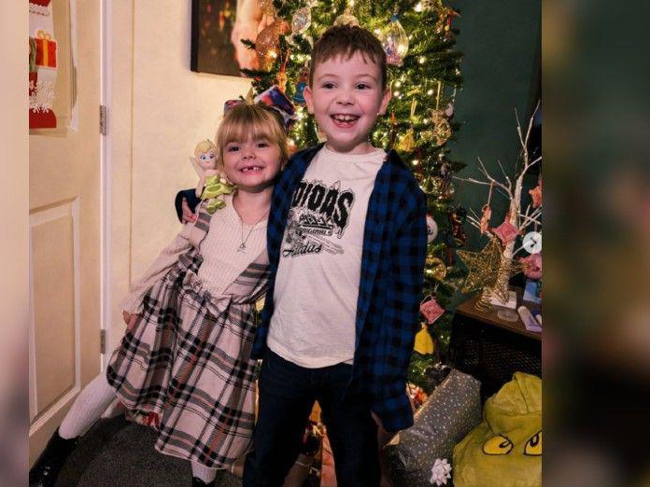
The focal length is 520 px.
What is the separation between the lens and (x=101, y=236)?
248 centimetres

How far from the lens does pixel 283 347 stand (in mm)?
1441

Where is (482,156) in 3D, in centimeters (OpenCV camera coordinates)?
(99, -55, 330)

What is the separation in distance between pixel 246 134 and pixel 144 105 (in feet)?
4.13

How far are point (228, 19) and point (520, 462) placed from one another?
258cm

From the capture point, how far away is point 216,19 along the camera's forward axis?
282cm

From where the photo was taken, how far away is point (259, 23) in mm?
3018

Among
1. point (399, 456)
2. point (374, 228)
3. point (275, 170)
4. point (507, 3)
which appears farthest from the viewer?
point (507, 3)

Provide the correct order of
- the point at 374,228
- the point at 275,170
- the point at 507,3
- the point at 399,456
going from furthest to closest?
the point at 507,3 → the point at 399,456 → the point at 275,170 → the point at 374,228

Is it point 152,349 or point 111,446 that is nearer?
point 152,349

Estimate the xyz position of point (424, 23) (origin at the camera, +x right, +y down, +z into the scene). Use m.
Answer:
(0.38, -0.84, 2.01)

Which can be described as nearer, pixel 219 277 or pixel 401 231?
pixel 401 231

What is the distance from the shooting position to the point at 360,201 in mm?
1405

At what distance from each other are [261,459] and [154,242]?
1.61 meters

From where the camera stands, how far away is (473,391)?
2.20 m

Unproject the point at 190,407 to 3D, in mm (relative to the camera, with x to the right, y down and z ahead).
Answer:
(-432, 525, 1654)

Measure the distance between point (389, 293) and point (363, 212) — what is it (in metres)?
0.23

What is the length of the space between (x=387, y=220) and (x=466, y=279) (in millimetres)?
1275

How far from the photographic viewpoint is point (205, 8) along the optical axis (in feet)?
9.03

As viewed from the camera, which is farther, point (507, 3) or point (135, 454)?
point (507, 3)

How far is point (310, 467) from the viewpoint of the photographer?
6.71 feet

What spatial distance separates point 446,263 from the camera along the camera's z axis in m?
2.33

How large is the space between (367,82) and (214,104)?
1.81 m
